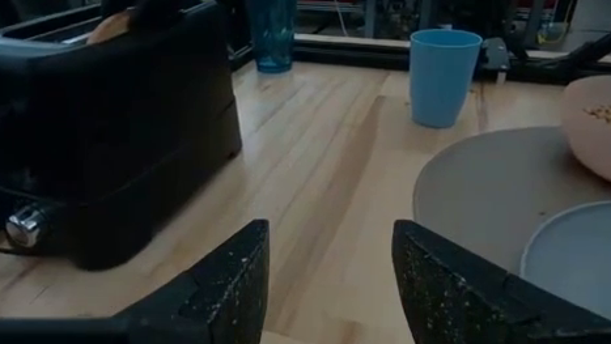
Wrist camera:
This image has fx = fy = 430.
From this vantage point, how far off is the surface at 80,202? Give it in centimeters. 29.2
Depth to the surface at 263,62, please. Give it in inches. 27.3
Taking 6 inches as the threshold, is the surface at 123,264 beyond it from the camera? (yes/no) yes
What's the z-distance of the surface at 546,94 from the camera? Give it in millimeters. 596
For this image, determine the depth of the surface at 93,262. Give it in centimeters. 31.3
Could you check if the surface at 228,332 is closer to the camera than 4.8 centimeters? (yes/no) no
